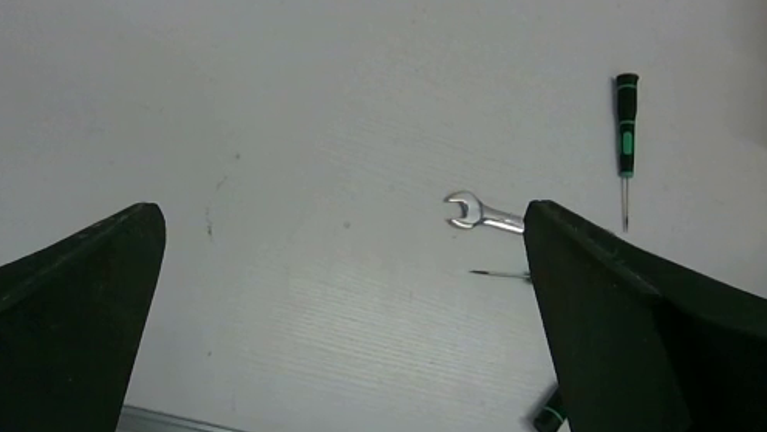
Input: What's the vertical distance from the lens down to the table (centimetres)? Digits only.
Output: 40.8
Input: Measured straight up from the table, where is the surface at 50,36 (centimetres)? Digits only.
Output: 0.0
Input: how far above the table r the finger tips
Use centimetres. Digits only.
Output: 26.6
